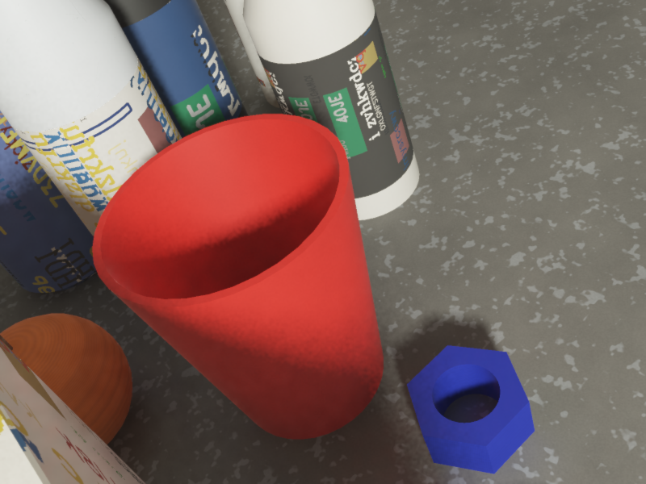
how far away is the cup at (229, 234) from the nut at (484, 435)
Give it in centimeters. Roughly 12.7 centimetres.
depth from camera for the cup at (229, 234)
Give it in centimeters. Roughly 29.9 centimetres.
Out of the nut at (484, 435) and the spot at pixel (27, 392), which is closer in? The spot at pixel (27, 392).
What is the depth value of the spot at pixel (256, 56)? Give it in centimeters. Roughly 44.0 centimetres.
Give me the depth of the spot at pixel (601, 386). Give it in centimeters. Roughly 26.8 centimetres.
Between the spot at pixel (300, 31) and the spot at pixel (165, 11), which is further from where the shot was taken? The spot at pixel (165, 11).
